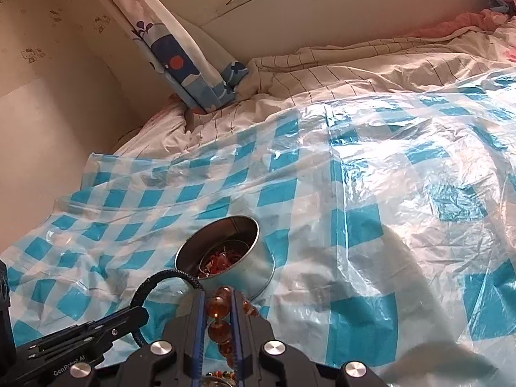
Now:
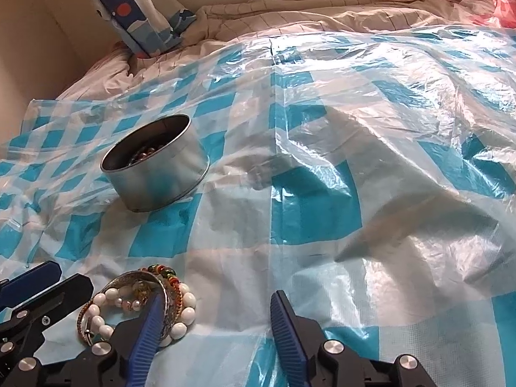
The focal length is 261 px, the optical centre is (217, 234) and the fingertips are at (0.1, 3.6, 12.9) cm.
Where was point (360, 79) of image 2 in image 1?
[414, 179]
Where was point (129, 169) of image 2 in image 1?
[206, 280]
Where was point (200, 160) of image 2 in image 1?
[266, 264]
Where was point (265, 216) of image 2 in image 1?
[322, 341]
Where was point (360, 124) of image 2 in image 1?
[411, 257]
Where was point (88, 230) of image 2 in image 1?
[163, 319]
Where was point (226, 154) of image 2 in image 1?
[290, 261]
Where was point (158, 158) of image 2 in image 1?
[232, 272]
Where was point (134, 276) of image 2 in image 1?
[211, 379]
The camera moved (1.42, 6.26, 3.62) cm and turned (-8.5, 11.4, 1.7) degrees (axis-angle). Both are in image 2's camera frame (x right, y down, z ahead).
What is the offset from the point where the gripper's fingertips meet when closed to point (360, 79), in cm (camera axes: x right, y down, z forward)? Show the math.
Same point in image 1: (414, 179)
Lens distortion: too large to triangulate
Depth ~ 20.6 cm
Right of the camera ~ 14.8 cm
Down from the camera ~ -16.1 cm
Offset = (right, down, depth) - fingertips = (14.8, -16.1, 20.6) - (0.1, 3.6, 12.9) = (14.7, -19.7, 7.7) cm
Would the fingertips close on that exact spot? no
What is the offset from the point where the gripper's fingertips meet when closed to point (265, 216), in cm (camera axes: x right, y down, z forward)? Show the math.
Same point in image 1: (322, 341)
Lens distortion: too large to triangulate
Depth ~ 16.0 cm
Right of the camera = (x - centre x) * depth / focal length = (265 - 217) * 16.0 / 261 = 2.9 cm
Down from the camera = (y - centre y) * depth / focal length = (216 - 234) * 16.0 / 261 = -1.1 cm
Offset = (right, down, depth) - fingertips = (2.9, -1.1, 16.0) - (0.1, 3.6, 12.9) = (2.8, -4.7, 3.1) cm
Would the fingertips close on that exact spot? no
